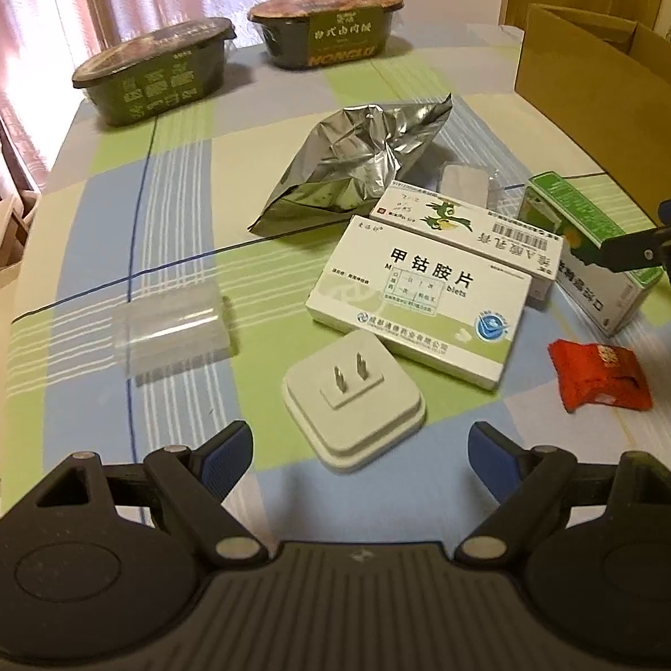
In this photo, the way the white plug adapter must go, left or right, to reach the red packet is right.
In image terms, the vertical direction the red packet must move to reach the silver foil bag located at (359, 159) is up.
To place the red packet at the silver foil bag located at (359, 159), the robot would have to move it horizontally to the left in the image.
